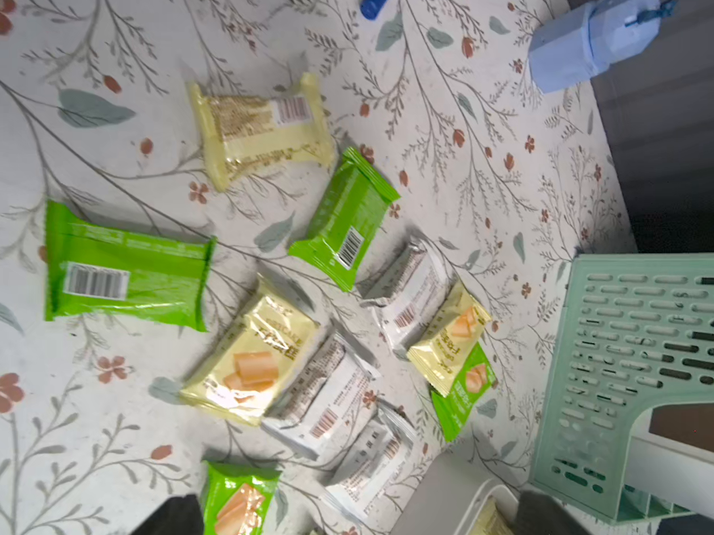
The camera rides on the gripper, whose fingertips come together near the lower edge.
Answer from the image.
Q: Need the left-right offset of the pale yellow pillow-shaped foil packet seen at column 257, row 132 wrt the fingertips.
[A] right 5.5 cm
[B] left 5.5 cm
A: B
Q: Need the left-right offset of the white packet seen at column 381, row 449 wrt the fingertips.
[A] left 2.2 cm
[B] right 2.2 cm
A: B
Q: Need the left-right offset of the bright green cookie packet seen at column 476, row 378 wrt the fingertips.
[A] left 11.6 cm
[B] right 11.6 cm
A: B
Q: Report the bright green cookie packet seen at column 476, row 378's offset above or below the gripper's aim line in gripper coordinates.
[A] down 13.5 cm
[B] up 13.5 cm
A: A
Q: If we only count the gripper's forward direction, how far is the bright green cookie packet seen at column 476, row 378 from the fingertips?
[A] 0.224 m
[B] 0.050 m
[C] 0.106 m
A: A
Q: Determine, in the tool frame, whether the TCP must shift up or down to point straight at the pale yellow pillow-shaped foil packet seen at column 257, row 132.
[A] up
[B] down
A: A
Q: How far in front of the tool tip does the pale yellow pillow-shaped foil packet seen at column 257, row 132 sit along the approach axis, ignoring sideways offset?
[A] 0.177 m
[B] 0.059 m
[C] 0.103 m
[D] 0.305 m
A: A
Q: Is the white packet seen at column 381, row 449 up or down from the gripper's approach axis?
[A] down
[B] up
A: A
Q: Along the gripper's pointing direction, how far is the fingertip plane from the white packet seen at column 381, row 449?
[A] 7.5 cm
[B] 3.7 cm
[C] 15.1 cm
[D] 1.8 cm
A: C
